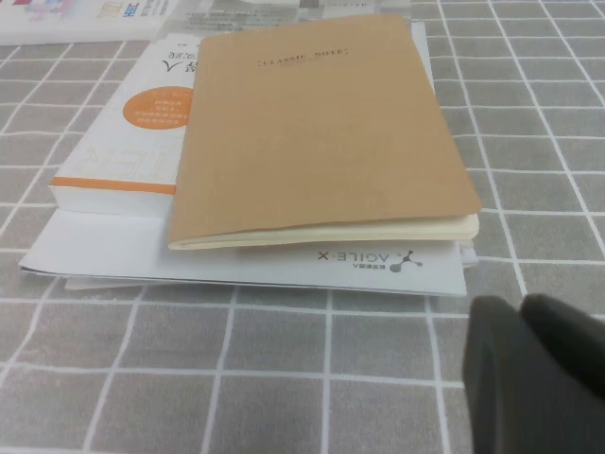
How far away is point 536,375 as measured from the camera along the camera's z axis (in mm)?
79

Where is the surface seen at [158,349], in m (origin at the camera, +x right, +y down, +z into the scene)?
(-0.063, 0.053, 0.263)

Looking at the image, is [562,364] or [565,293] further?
[565,293]

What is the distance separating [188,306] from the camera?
0.917 ft

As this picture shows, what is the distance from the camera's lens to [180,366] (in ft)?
0.836

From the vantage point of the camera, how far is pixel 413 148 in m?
0.297

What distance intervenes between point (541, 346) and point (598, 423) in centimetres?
2.4

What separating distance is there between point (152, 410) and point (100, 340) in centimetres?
4.8

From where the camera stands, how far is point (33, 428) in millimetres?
238

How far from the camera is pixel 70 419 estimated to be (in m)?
0.240

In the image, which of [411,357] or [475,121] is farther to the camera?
[475,121]

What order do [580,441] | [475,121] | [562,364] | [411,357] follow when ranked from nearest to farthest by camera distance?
[580,441], [562,364], [411,357], [475,121]

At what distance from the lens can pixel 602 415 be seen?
0.222 feet

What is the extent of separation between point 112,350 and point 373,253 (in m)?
0.130

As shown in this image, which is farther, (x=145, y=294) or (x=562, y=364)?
(x=145, y=294)

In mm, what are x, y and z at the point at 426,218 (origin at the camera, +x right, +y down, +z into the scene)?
(61, -7, 263)

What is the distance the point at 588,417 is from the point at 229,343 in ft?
0.680

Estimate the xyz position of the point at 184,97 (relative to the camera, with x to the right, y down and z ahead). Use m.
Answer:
(-0.072, -0.089, 0.376)

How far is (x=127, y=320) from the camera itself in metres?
0.277

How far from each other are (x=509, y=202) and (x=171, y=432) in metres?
0.219

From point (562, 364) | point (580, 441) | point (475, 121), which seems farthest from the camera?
point (475, 121)

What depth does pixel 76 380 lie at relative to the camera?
0.253m

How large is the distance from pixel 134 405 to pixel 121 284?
7.1 centimetres
